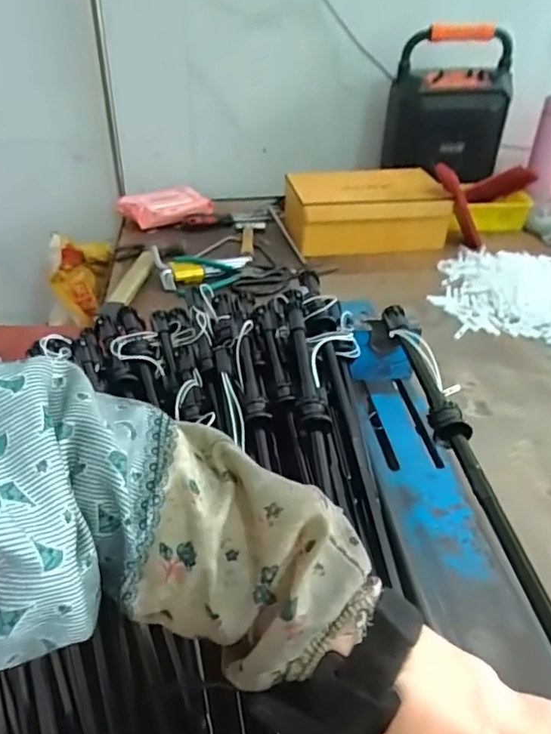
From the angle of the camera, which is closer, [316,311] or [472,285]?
[316,311]

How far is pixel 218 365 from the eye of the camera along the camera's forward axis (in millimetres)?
518

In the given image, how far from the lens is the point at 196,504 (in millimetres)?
225

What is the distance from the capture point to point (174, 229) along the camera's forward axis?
1.141m

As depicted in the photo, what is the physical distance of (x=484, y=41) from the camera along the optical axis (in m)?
1.141

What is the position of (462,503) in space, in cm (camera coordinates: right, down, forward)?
(15.1, 11.1, 44.9)

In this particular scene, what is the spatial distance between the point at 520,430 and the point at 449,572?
326 millimetres

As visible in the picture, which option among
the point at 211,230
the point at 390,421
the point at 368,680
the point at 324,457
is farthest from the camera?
the point at 211,230

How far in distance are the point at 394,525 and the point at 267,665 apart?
9.06 inches

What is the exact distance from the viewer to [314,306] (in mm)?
547

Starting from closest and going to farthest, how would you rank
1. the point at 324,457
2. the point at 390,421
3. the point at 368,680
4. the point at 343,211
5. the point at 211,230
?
the point at 368,680
the point at 324,457
the point at 390,421
the point at 343,211
the point at 211,230

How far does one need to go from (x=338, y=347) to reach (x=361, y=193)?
58.1 cm

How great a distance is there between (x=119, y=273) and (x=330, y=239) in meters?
0.410

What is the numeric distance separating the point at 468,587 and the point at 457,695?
0.173 m

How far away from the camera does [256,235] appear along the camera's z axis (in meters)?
1.131

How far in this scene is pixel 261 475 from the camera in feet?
0.783

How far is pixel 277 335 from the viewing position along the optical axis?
1.803 ft

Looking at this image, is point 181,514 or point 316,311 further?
point 316,311

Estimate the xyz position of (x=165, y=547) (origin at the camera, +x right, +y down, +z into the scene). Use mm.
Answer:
(-46, 75, 225)

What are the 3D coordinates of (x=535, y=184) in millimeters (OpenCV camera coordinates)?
(497, -347, 1116)

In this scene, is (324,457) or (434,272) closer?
(324,457)

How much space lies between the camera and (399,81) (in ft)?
3.945

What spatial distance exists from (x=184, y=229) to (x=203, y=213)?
0.199ft
